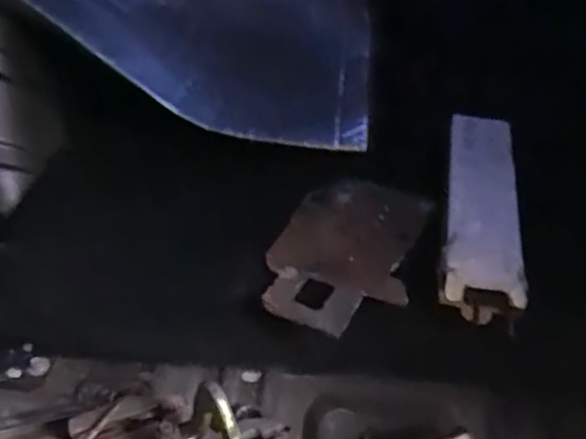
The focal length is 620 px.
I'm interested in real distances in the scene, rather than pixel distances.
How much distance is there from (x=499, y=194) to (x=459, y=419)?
10.44 inches

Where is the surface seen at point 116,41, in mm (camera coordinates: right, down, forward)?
(-258, -261, 900)

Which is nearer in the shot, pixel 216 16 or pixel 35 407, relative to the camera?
pixel 35 407

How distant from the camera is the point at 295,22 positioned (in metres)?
1.326

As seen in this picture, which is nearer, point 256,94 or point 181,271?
point 181,271

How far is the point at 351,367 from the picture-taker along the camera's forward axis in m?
0.743

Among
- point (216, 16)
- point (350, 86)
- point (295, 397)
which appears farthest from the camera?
point (216, 16)

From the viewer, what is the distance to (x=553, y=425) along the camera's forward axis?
2.191 feet

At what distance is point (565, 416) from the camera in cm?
68.2

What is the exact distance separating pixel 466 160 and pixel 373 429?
0.353 meters

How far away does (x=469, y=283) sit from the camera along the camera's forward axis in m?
0.645

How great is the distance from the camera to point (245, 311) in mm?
729

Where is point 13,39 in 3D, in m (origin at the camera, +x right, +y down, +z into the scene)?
(-0.359, -0.232, 0.788)

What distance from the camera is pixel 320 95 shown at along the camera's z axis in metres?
0.978

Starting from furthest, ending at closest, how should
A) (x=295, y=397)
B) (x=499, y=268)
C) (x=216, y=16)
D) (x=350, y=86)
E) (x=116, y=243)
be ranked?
(x=216, y=16)
(x=350, y=86)
(x=116, y=243)
(x=295, y=397)
(x=499, y=268)

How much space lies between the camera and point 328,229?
748mm

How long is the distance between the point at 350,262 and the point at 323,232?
56 millimetres

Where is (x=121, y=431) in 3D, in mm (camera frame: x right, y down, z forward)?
(-180, 223, 648)

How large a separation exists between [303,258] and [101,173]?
397 millimetres

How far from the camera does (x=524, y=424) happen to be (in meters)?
0.671

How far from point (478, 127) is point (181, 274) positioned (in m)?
0.440

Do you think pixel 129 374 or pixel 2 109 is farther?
pixel 2 109

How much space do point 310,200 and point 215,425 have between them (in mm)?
300
